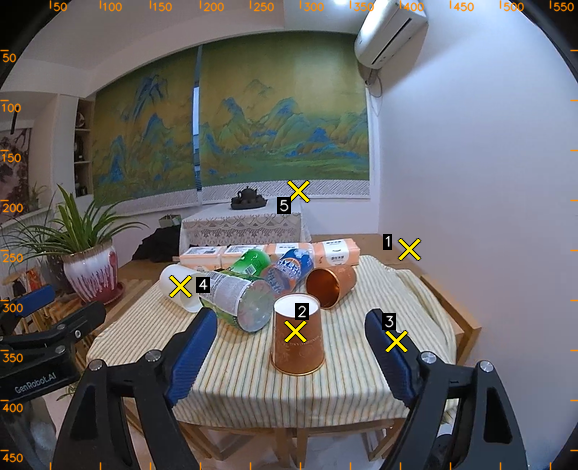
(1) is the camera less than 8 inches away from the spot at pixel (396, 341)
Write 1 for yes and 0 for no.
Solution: 1
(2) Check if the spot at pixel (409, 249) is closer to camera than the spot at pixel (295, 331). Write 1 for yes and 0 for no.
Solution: 0
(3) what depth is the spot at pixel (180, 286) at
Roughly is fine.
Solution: 13 inches
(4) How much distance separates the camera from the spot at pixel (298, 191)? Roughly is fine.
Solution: 72 inches
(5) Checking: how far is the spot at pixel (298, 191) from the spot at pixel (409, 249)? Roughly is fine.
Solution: 40 inches
